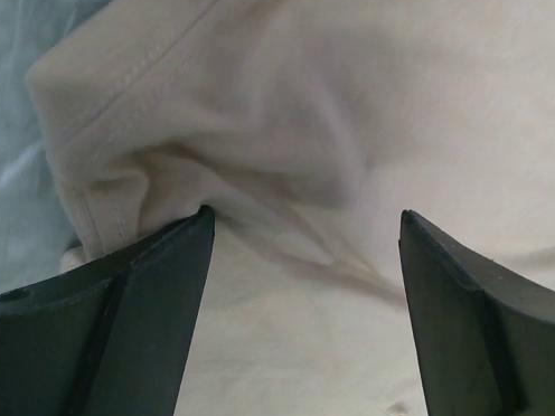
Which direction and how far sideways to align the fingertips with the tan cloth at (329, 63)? Right by 0.8 centimetres
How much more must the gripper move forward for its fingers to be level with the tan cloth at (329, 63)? 3.8 centimetres
